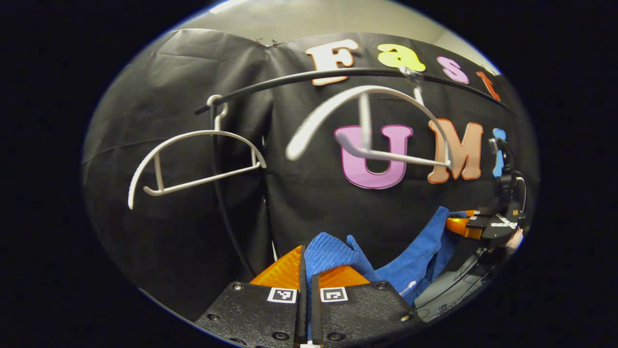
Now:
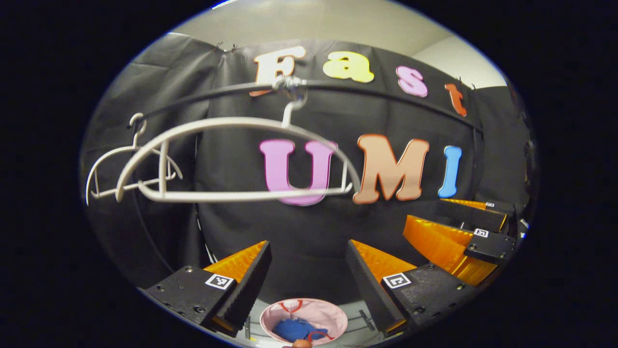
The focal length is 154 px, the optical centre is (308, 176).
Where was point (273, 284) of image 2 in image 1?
hidden
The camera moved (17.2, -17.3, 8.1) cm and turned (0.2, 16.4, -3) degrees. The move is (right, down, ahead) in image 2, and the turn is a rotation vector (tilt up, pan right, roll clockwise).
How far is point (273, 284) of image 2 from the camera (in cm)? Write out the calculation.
In image 1: hidden, so can't triangulate
Depth ≈ 62.9 cm
